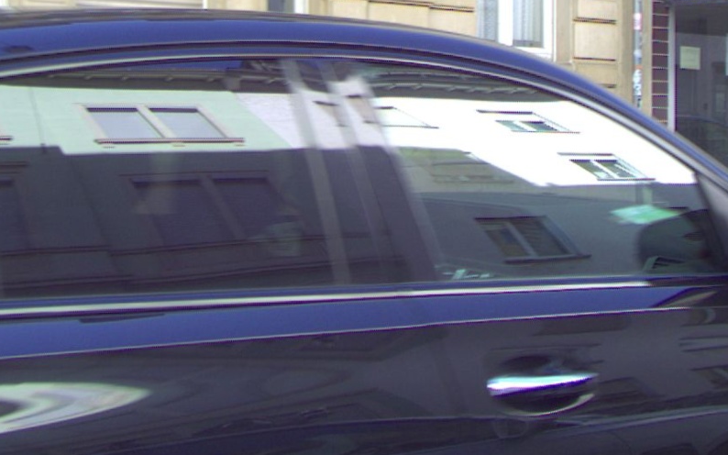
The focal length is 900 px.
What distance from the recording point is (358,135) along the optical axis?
1599 millimetres

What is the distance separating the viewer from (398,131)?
1658mm

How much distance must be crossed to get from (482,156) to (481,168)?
0.04 meters

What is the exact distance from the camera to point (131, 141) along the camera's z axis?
1.39m

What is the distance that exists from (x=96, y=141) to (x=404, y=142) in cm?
55

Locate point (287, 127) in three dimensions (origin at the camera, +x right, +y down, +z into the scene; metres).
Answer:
(-0.13, -0.16, 1.52)

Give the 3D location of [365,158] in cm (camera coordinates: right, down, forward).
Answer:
(0, -12, 157)

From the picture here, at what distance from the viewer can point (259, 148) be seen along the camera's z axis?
1.47 metres

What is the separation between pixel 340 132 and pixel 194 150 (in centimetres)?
26

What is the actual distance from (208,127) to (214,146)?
0.17 ft

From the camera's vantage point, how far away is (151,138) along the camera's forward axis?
137cm

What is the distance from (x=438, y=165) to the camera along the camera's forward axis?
1592mm

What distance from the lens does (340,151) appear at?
5.15 ft

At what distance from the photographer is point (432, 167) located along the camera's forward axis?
1584 millimetres

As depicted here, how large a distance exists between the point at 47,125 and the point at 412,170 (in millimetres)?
641

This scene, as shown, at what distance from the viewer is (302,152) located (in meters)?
1.44

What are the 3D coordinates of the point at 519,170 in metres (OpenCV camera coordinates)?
(0.31, -0.11, 1.83)
